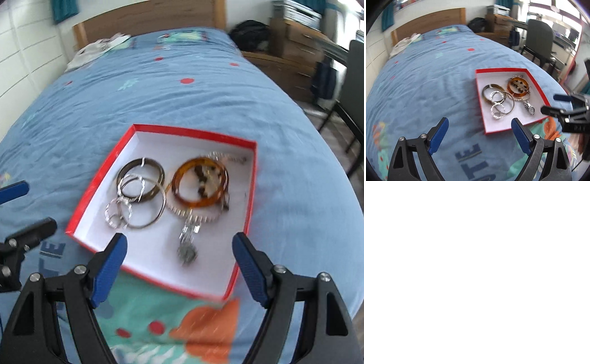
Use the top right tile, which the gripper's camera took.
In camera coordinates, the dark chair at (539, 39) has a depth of 65 cm.
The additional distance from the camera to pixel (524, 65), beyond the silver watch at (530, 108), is 15 cm.
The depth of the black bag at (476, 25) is 121 cm.
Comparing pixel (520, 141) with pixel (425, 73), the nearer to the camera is pixel (520, 141).
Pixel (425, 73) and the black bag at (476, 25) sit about 150 cm from each other.
